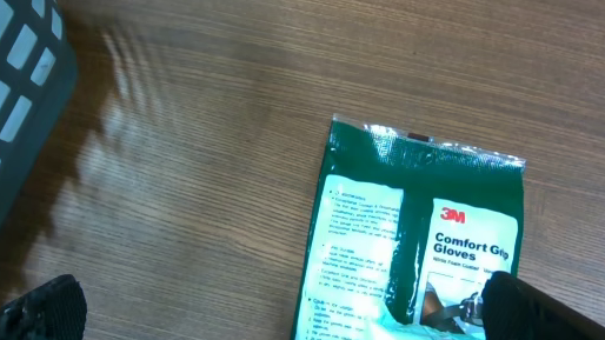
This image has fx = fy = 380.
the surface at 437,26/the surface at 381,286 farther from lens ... The surface at 437,26.
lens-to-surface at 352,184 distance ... 25.3 centimetres.
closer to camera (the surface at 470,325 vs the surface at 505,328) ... The surface at 505,328.
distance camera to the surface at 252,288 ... 24.7 centimetres.
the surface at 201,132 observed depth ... 26.6 centimetres.
